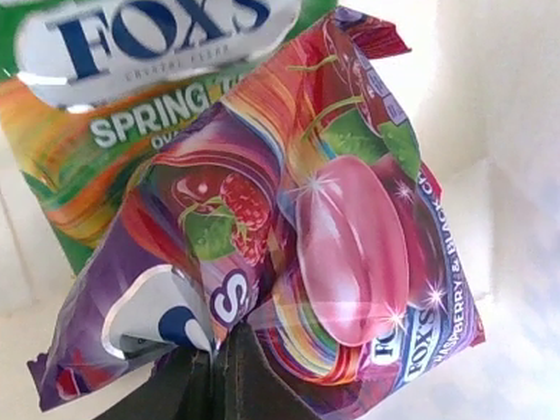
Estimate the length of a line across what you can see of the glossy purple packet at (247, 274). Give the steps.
Real size ~ 12.1 cm
Edges: (41, 400), (424, 166)
Size in the image = sqrt((424 - 41)**2 + (400 - 166)**2) = 449 px
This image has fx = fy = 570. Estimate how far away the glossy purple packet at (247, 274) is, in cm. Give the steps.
Depth = focal length * real size / size in the image = 570 * 12.1 / 449 = 15.4 cm
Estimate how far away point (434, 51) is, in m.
0.301
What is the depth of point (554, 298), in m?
0.312
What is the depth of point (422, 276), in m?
0.160
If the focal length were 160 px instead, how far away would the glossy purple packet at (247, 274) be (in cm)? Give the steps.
Depth = focal length * real size / size in the image = 160 * 12.1 / 449 = 4.3 cm
